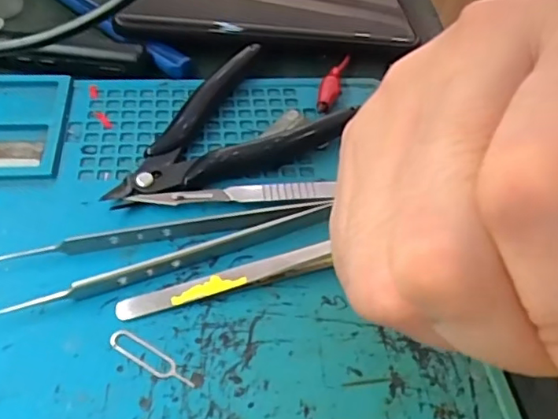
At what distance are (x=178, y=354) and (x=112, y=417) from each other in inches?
1.13

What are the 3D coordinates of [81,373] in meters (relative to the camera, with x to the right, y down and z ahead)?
(-0.064, 0.053, 0.178)

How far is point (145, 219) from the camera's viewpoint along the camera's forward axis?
0.719 feet

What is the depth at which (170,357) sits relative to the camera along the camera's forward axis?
186 mm

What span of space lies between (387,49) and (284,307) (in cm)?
16.9

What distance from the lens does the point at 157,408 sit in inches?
6.87

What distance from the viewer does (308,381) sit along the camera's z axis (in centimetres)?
18.6

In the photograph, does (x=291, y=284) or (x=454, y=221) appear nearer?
(x=454, y=221)

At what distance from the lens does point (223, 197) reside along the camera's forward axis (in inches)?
9.03

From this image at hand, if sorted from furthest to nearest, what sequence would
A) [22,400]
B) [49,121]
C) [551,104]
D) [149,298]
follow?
[49,121]
[149,298]
[22,400]
[551,104]

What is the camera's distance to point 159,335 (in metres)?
0.190

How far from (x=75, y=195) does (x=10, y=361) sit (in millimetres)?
74

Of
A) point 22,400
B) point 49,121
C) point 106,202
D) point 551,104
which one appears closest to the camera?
point 551,104

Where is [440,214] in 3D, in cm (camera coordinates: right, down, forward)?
(2.4, 0.1, 8.6)

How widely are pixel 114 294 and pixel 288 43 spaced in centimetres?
17.0

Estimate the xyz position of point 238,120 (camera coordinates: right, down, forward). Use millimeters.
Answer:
(-19, -42, 268)

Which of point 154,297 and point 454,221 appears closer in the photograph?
point 454,221

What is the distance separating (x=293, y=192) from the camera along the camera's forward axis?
0.773 ft

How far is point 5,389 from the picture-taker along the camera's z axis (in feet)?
0.564

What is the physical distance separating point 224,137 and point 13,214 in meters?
0.098

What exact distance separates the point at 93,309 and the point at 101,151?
0.267 ft

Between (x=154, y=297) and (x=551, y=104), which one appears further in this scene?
(x=154, y=297)

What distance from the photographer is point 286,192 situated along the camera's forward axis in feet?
0.772
